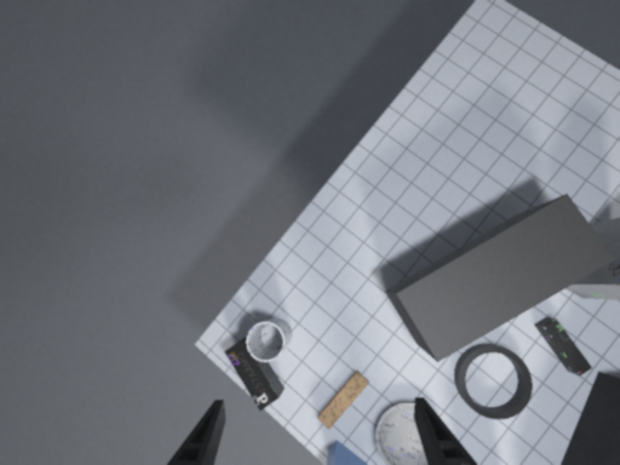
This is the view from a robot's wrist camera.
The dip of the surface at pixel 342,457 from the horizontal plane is 90°.
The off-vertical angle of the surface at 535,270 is 90°.
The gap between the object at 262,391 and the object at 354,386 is 5.9 centimeters.
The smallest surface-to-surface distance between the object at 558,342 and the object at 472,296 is 5.5 centimeters.
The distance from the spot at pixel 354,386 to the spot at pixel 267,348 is 13.5 centimeters.
